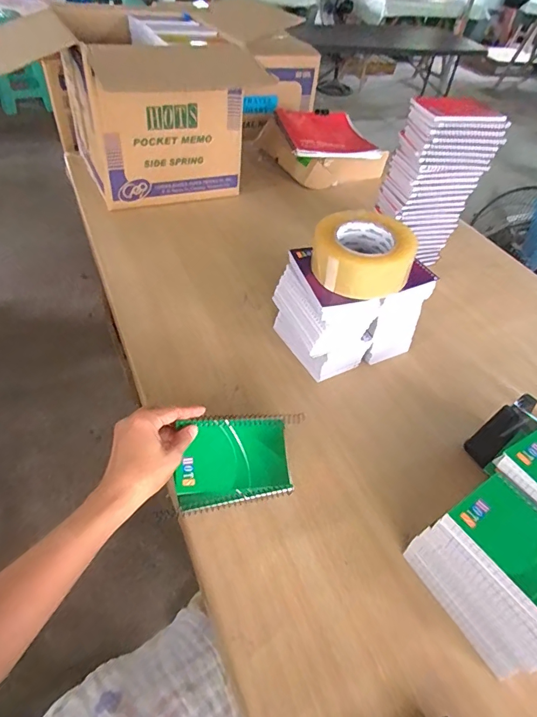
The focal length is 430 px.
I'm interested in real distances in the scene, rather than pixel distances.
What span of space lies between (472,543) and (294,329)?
37.2cm

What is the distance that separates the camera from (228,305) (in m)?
0.75

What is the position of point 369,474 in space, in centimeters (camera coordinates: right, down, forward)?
(12.8, 14.8, 55.1)

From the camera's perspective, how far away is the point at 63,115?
116.2 centimetres

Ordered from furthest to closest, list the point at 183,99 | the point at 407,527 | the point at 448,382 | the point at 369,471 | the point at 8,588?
the point at 183,99 → the point at 448,382 → the point at 369,471 → the point at 407,527 → the point at 8,588

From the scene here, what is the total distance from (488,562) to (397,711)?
0.523ft

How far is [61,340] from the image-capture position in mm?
2136

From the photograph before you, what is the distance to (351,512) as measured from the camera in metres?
0.51

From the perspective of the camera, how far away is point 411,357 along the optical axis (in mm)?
709

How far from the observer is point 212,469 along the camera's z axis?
19.32 inches

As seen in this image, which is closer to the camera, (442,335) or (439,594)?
(439,594)

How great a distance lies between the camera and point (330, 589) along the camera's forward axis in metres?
0.44

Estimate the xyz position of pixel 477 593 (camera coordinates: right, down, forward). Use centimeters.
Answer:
(18.5, 20.7, 38.3)

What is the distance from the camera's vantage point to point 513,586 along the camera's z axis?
0.35 metres

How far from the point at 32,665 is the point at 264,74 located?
1.86 m

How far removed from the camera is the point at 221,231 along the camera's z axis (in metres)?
0.92

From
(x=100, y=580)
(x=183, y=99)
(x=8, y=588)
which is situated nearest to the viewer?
(x=8, y=588)

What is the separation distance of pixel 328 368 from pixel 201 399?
0.20 metres

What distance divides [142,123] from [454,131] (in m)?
0.58

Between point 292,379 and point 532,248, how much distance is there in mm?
851

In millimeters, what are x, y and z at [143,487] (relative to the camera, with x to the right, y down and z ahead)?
(-117, 121, 406)

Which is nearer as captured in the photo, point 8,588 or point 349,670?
point 8,588
